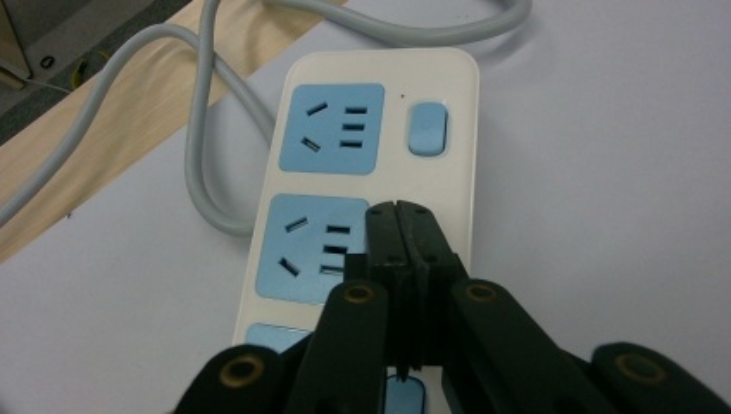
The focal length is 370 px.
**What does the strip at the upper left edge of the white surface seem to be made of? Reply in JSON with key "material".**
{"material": "wood"}

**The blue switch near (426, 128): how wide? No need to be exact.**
1 cm.

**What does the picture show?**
A black gripper is positioned over a white power strip with blue socket panels, with a grey cord looping across a white and wooden surface.

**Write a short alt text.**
Black gripper above a white and blue power strip with a grey cord.

